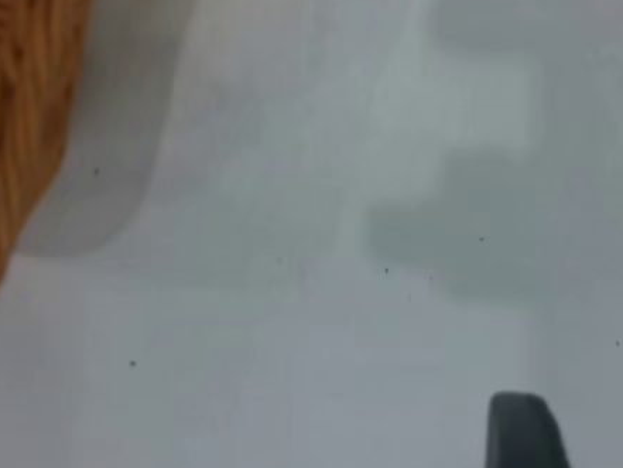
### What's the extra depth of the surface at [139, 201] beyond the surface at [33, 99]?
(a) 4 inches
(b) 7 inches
(a)

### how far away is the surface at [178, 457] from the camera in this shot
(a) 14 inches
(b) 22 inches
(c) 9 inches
(a)

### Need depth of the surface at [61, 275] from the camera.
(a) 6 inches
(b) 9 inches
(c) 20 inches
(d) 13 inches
(d)

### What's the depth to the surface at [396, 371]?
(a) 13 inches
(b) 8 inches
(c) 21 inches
(a)

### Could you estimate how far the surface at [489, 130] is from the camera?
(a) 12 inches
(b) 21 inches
(a)

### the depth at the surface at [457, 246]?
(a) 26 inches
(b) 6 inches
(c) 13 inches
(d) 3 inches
(c)

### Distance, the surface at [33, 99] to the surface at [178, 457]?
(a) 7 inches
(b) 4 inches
(a)

